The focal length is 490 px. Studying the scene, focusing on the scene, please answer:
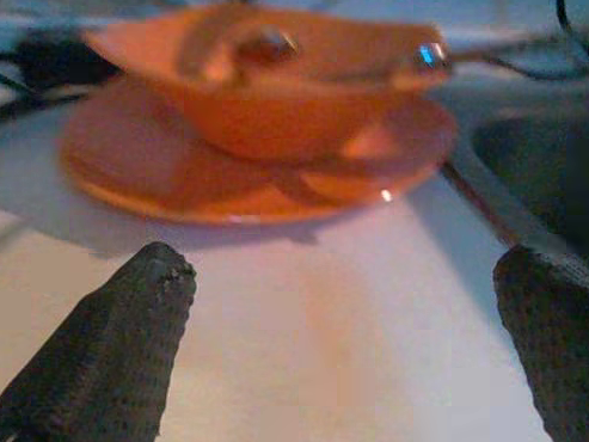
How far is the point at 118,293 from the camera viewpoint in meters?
0.077

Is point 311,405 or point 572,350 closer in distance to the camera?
point 572,350

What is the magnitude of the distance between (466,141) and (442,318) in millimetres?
181

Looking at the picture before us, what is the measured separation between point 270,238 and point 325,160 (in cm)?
6.8

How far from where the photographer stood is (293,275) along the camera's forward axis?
0.659 feet

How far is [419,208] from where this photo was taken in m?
0.254

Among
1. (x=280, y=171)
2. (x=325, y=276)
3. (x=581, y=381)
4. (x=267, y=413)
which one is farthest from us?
(x=280, y=171)

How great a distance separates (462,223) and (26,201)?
0.213m

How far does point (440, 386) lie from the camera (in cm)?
15.7

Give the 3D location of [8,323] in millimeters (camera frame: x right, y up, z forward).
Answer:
(-100, -36, 170)

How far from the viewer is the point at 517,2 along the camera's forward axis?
1.420ft

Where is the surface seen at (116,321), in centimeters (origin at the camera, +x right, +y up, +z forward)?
(-2.6, -1.5, 7.0)

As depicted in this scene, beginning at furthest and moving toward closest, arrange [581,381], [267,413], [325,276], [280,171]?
[280,171] → [325,276] → [267,413] → [581,381]

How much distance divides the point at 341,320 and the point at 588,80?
0.425 metres

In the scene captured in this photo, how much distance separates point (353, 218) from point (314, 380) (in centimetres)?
10.3

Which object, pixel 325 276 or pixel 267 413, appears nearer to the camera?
pixel 267 413

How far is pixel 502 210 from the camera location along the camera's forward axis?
0.840 ft

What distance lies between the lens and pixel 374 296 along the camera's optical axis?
7.60 inches

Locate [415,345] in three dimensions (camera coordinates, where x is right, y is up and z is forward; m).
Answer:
(0.043, -0.045, 0.172)

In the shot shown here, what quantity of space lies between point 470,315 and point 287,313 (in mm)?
72

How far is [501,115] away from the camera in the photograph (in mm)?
380

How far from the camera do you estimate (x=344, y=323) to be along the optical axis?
0.179 meters

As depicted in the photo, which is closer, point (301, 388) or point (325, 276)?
point (301, 388)
